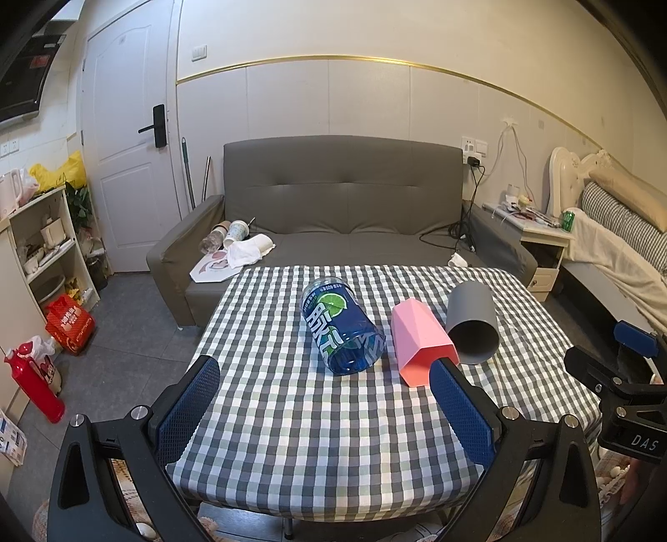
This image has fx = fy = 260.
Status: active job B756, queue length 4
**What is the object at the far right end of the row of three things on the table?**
A grey cylinder, like a cup

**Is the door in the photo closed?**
Yes, it's closed.

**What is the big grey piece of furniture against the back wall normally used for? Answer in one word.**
Sitting

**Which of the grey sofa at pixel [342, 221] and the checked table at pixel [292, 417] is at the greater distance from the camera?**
The grey sofa.

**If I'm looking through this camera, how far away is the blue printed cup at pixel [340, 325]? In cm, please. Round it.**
25 cm.

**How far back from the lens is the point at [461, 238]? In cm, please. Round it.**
108 cm.

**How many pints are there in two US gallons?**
There are 16 pints in two US gallons.

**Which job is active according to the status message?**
Job B756

